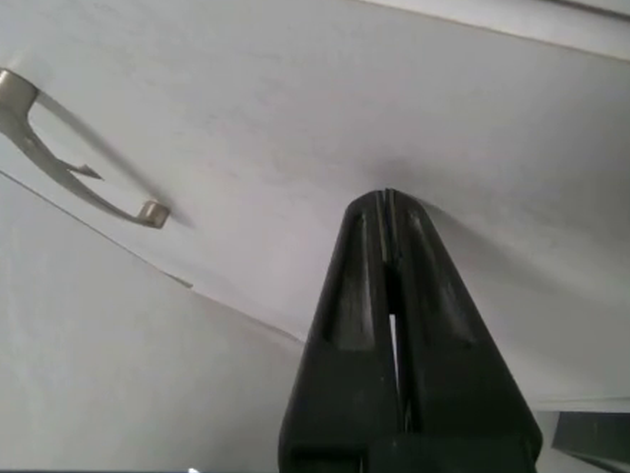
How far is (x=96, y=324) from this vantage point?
3.267 feet

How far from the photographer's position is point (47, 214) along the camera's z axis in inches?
43.20

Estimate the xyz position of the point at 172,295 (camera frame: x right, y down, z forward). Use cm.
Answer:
(-28.9, 12.0, 97.9)

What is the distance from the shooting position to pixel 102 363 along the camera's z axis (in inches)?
38.32

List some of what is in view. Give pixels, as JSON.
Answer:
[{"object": "white door panel", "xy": [583, 162]}, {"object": "door handle", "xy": [35, 142]}]

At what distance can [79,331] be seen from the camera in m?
1.00

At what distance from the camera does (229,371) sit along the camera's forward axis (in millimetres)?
922

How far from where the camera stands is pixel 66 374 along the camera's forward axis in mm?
979

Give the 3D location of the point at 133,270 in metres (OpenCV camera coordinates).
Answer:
(-0.378, 0.069, 1.012)

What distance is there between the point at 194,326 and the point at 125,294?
171 millimetres

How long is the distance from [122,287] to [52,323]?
162 mm

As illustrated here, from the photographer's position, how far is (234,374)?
91.9 cm

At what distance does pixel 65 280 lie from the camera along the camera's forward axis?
104.0cm

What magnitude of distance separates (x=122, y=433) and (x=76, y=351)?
0.19 metres

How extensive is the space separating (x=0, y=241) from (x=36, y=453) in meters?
0.47
